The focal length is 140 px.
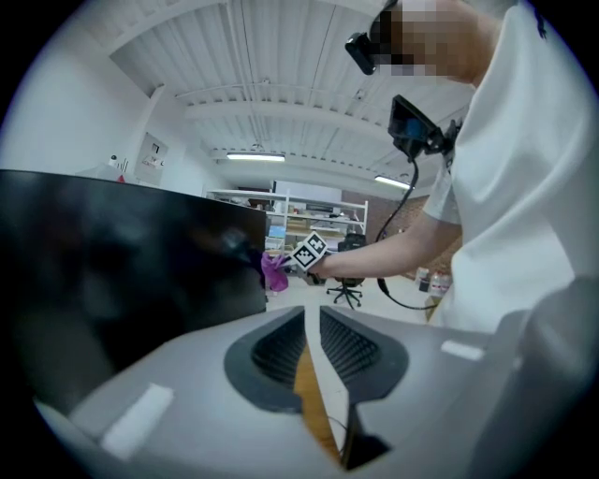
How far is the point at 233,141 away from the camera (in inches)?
93.31

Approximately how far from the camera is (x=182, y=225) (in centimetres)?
19.6

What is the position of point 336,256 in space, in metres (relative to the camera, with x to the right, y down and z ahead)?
(0.093, 0.052, 0.404)

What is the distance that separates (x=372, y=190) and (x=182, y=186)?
4.348 meters

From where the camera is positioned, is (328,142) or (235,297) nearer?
(235,297)

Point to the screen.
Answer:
[112,272]

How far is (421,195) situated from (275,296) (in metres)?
4.488

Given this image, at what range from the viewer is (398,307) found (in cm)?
179.4

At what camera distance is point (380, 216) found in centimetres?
434.4

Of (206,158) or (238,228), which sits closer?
(238,228)

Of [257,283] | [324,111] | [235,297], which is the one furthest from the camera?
[324,111]

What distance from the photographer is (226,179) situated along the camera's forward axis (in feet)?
11.754

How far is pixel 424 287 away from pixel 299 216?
9.864 feet

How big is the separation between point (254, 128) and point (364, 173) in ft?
8.725

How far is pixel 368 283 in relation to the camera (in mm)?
2747

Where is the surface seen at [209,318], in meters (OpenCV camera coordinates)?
(-0.204, 0.171, 0.246)

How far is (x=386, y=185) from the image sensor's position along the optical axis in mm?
3608

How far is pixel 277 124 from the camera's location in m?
1.900
